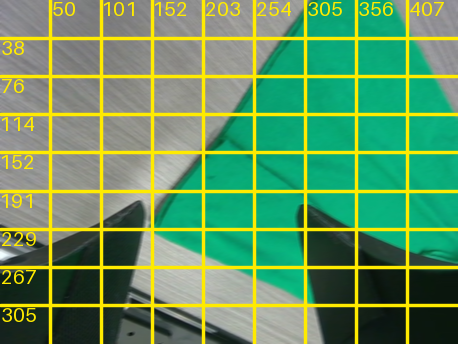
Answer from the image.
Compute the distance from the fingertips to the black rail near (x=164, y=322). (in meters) 0.252 m
